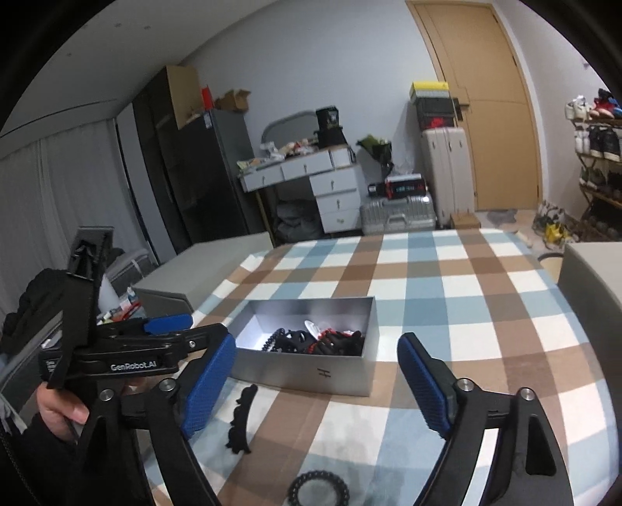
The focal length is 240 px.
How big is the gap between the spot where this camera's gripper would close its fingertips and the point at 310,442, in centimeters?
14.0

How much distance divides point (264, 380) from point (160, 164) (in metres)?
2.820

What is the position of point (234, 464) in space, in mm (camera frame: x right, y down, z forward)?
(-82, 192, 168)

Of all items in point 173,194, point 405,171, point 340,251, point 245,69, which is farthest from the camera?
point 173,194

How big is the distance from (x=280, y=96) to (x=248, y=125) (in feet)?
1.490

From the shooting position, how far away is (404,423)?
0.179 m

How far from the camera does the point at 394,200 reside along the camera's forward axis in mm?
1352

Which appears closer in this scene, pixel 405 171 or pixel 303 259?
pixel 303 259

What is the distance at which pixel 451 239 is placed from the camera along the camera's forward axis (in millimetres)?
488

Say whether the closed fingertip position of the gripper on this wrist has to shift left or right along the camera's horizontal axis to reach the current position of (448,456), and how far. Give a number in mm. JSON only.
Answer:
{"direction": "right", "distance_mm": 34}

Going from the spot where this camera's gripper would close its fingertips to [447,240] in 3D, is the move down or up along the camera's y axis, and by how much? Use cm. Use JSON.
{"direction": "up", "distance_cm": 10.2}

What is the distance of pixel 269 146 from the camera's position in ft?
5.731

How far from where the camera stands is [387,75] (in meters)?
1.447

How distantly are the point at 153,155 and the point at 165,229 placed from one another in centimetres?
93.3

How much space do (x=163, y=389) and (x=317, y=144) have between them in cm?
194.6

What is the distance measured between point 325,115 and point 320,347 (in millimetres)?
1690

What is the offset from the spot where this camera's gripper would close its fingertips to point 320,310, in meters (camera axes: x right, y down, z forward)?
(0.003, 0.016, 0.174)

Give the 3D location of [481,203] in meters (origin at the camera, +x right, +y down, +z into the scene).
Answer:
(1.470, -0.596, 1.729)

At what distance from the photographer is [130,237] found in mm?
2533

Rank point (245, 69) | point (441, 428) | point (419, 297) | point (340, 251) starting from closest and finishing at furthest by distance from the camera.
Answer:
1. point (441, 428)
2. point (419, 297)
3. point (340, 251)
4. point (245, 69)

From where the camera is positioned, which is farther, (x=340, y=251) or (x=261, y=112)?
(x=261, y=112)

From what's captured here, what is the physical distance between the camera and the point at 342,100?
168.3 cm

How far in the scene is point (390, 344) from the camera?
27.9 cm

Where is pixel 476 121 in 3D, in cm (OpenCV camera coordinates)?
(133.4, -124.8, 139.4)

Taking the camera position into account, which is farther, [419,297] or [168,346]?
[419,297]

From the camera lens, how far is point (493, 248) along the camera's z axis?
1.311 ft

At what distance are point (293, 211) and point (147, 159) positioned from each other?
1.971 m
